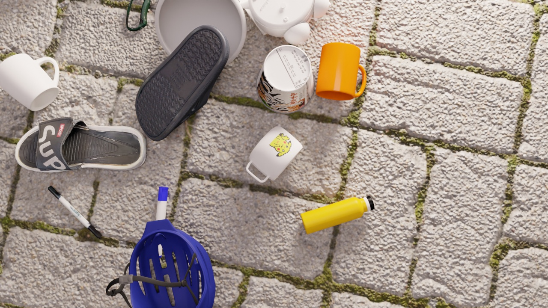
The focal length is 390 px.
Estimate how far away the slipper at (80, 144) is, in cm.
78.8
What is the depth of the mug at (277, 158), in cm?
76.3
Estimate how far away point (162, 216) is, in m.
0.787
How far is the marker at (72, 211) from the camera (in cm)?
80.4
